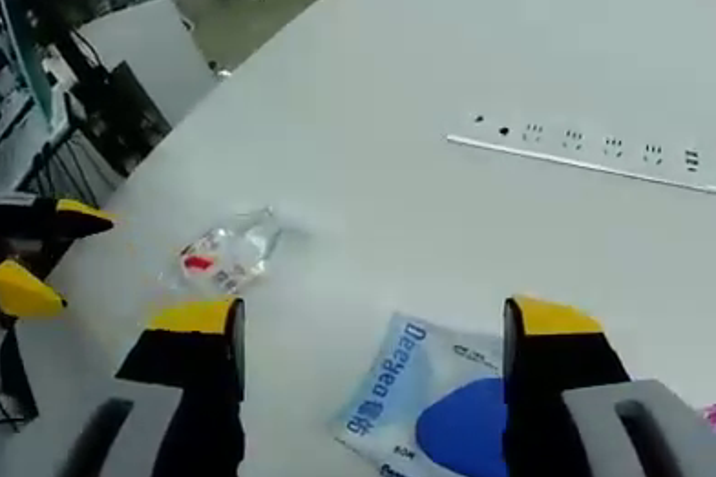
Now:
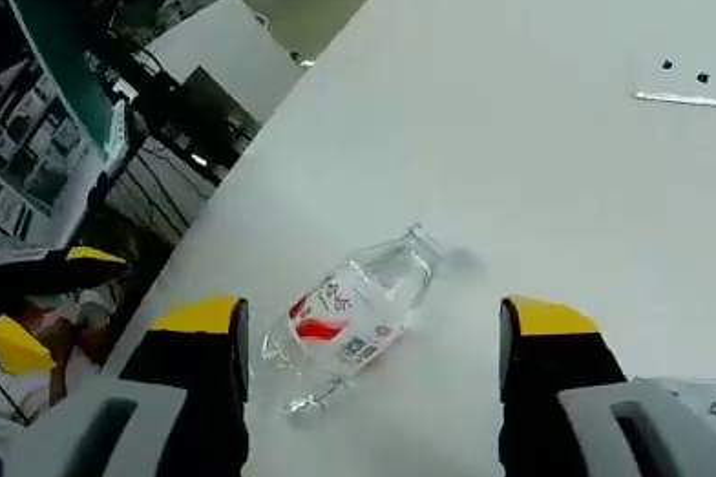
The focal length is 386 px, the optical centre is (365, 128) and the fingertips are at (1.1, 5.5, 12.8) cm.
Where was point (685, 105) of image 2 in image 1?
[483, 149]
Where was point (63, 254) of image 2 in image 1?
[51, 204]
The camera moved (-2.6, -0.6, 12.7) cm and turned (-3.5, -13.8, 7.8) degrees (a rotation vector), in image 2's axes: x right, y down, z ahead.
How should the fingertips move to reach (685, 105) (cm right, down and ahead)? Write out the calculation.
Same point in image 1: (483, 149)
Lens distortion: too large to triangulate
Depth by eye ≈ 20.2 cm
Right of the camera ≈ 22.6 cm
Down from the camera ≈ -1.6 cm
Offset = (right, down, depth) - fingertips = (22.6, -1.6, 20.2) - (1.1, 5.5, 12.8) = (21.5, -7.1, 7.4) cm
Would closing now pinch that exact spot? no
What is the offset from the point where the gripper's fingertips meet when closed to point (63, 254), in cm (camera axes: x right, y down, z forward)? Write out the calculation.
Same point in image 1: (51, 204)
Lens distortion: too large to triangulate
Depth by eye ≈ 19.5 cm
Right of the camera ≈ -21.0 cm
Down from the camera ≈ 8.8 cm
Offset = (right, down, depth) - fingertips = (-21.0, 8.8, 19.5) - (1.1, 5.5, 12.8) = (-22.1, 3.3, 6.7) cm
Would closing now pinch that exact spot? no
